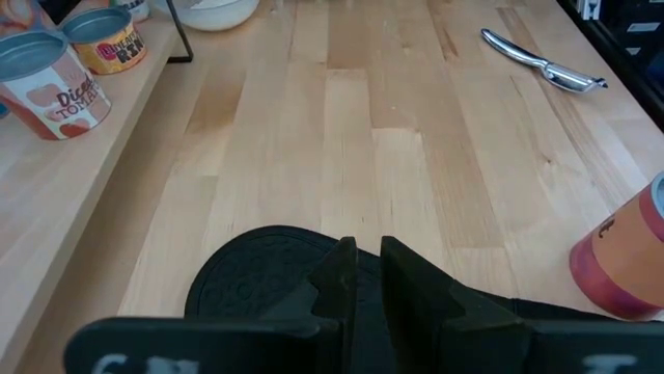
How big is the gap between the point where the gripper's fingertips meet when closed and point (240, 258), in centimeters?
15.7

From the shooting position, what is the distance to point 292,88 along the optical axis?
0.374 m

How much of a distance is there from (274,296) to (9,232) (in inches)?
7.08

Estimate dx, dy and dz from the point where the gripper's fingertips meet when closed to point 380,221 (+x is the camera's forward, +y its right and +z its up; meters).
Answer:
(0.161, 0.026, -0.006)

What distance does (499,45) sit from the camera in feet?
1.318

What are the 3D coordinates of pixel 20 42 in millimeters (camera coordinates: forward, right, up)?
(263, -249, 117)

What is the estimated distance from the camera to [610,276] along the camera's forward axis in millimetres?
209

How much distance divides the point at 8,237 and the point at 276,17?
1.297 feet

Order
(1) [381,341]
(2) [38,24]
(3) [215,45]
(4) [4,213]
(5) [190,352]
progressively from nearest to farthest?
(5) [190,352] → (1) [381,341] → (4) [4,213] → (2) [38,24] → (3) [215,45]

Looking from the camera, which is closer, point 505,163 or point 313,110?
point 505,163

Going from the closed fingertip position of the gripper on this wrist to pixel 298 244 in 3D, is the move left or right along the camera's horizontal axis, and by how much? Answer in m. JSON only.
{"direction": "left", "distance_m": 0.037}

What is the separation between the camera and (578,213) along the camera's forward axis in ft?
0.886

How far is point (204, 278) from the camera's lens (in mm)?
233

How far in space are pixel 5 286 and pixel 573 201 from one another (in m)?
0.405

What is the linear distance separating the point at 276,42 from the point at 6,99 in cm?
28.0

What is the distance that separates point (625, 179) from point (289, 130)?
0.305m

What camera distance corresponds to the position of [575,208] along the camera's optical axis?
273mm

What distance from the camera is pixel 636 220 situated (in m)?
0.189

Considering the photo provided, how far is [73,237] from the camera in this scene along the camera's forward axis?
222mm

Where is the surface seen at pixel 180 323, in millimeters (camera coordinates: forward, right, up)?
(35, -16, -14)

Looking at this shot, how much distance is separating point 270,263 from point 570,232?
232 millimetres

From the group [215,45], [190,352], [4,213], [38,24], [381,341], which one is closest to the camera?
[190,352]

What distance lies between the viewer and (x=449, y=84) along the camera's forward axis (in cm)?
37.2

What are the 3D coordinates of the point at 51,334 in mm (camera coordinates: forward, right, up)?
(224, -191, -97)

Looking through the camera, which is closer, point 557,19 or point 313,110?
point 313,110

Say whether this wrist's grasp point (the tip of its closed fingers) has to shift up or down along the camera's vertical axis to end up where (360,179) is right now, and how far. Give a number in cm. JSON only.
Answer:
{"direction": "up", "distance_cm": 2.9}

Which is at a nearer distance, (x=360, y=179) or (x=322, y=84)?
(x=360, y=179)
